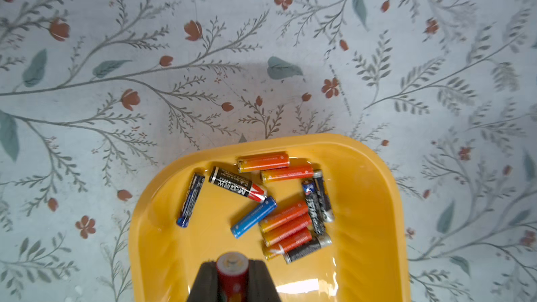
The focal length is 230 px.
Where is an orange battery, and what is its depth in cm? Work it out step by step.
Position in the image: (298, 209)
Edge pixels: (260, 227), (307, 205)
Apparent span = √((307 - 260)² + (227 - 205)²) = 52 px
Real span ≈ 4.3 cm
Depth = focal length × real span / apparent span = 230 × 4.3 / 52 = 19.0 cm
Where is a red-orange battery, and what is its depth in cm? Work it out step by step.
Position in the image: (302, 171)
Edge pixels: (261, 176), (313, 170)
Apparent span = √((313 - 261)² + (176 - 170)²) = 52 px
Real span ≈ 4.4 cm
Depth = focal length × real span / apparent span = 230 × 4.4 / 52 = 19.5 cm
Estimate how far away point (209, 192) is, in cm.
19.0
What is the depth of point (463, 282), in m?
0.212
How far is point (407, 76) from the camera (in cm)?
20.0
